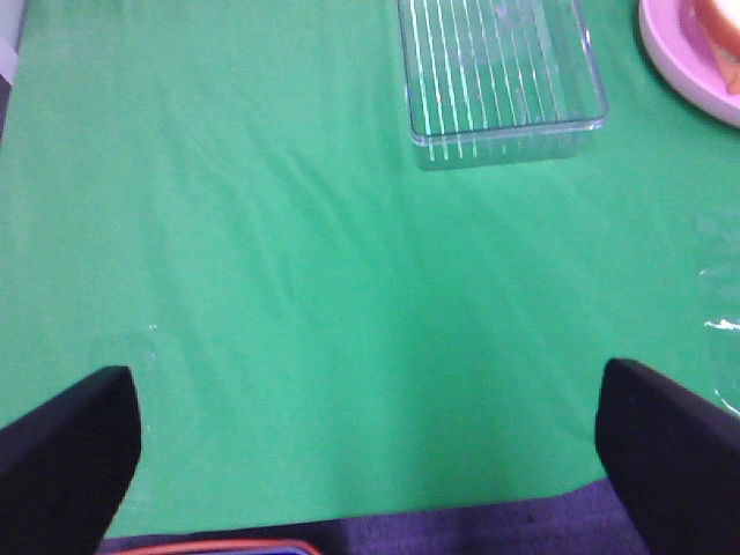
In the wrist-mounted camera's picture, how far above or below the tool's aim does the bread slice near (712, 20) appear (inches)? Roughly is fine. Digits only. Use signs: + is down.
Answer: -3
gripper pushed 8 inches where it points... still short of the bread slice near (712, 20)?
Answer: Yes
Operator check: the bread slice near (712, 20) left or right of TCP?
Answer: right
